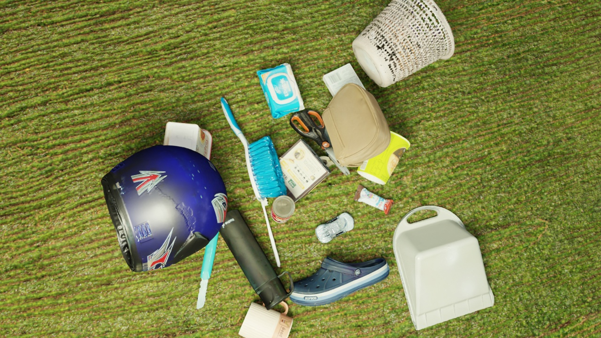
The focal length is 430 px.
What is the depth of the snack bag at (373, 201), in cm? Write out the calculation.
Opposite edges: (355, 192), (390, 208)
Physical span parallel to the image plane ~ 10.0 cm
Apparent span = sqrt((390 - 355)**2 + (208 - 192)**2) = 38 px
Distance from the camera = focal length * physical span / apparent span = 430 * 10.0 / 38 = 113.2 cm
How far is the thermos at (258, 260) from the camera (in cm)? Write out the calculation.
Opposite edges: (226, 214), (283, 300)
Physical span parallel to the image plane ~ 24.6 cm
Apparent span = sqrt((283 - 226)**2 + (300 - 214)**2) = 103 px
Distance from the camera = focal length * physical span / apparent span = 430 * 24.6 / 103 = 102.7 cm
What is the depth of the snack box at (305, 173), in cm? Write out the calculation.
Opposite edges: (287, 194), (323, 161)
Physical span parallel to the image plane ~ 12.4 cm
Apparent span = sqrt((323 - 287)**2 + (194 - 161)**2) = 49 px
Distance from the camera = focal length * physical span / apparent span = 430 * 12.4 / 49 = 108.8 cm
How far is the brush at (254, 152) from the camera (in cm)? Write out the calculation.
Opposite edges: (223, 97), (262, 200)
Physical span parallel to the image plane ~ 27.6 cm
Apparent span = sqrt((262 - 223)**2 + (200 - 97)**2) = 110 px
Distance from the camera = focal length * physical span / apparent span = 430 * 27.6 / 110 = 107.9 cm
